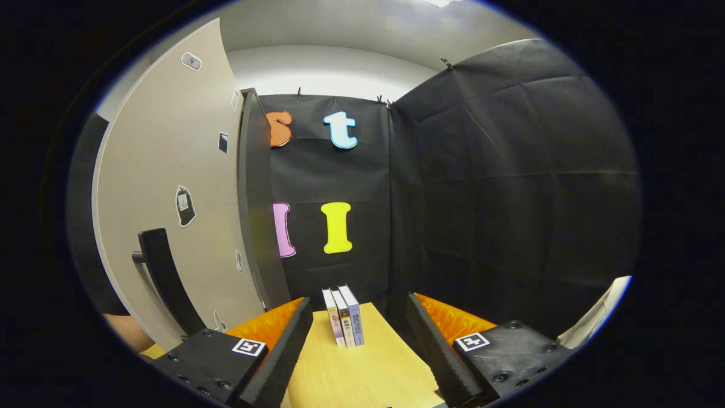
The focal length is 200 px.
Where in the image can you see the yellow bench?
[355, 376]

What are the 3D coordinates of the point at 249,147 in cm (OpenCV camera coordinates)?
(-25.7, -15.0, 37.2)

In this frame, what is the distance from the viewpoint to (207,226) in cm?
20.8

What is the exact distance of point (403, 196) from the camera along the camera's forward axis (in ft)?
3.337

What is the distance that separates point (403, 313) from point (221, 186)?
115.6cm

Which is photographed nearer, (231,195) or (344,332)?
(231,195)

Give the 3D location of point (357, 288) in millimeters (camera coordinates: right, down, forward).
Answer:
(-28, 558, 1026)

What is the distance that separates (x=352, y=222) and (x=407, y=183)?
373mm

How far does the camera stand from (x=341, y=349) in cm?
50.0

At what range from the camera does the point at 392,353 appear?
45.5 centimetres

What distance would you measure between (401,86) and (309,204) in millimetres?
1229

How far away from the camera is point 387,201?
1.105 m

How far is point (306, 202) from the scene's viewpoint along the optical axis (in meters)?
0.941

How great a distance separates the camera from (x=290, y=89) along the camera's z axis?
3.081 ft

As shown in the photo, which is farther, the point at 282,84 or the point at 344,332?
the point at 282,84

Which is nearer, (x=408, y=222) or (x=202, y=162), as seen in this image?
(x=202, y=162)

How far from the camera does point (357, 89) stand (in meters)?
1.099

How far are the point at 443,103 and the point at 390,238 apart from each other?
859 millimetres
